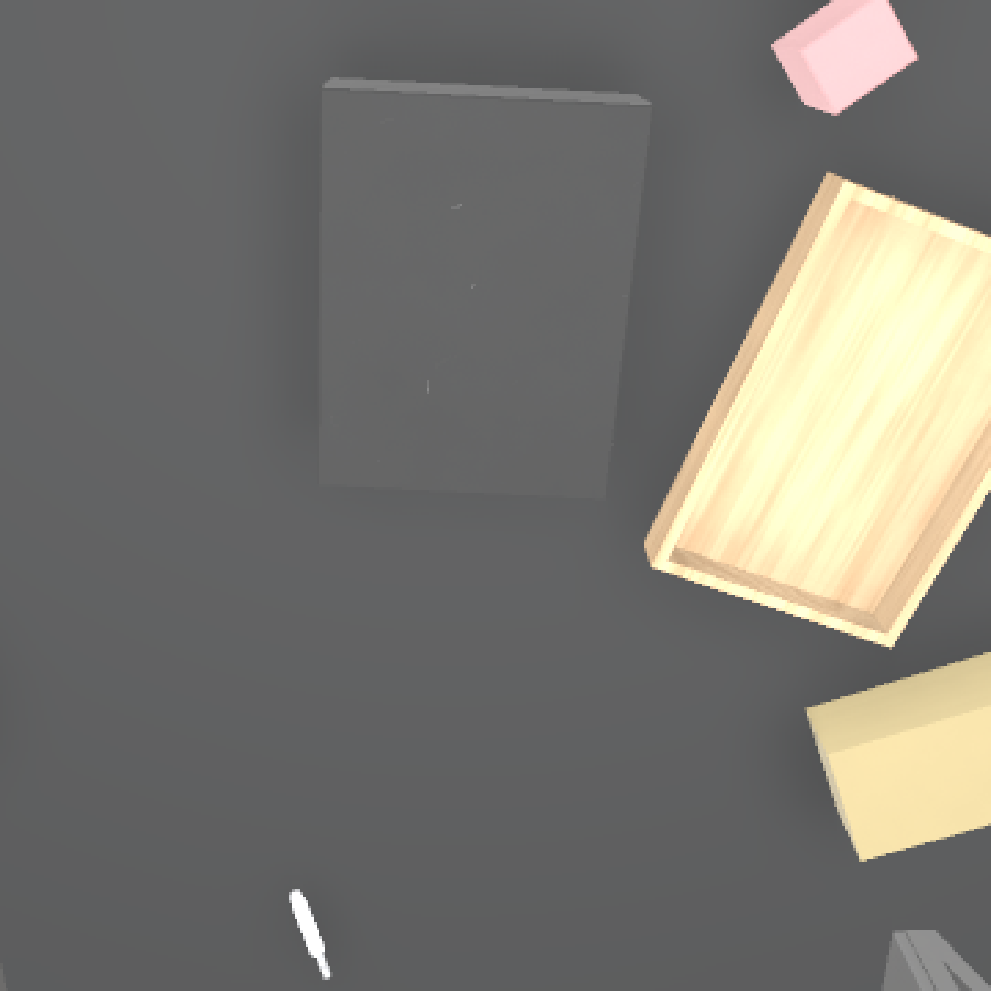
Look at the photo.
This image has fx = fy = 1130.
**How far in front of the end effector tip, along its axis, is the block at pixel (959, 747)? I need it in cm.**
Approx. 29.5 cm

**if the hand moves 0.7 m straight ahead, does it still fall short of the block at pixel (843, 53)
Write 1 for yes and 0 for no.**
0

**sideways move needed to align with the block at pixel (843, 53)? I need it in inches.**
Right 5.1 in

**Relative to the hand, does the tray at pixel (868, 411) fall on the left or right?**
Right

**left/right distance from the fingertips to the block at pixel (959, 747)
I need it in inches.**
Right 8.6 in

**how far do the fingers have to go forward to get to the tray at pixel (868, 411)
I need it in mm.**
Approx. 323 mm

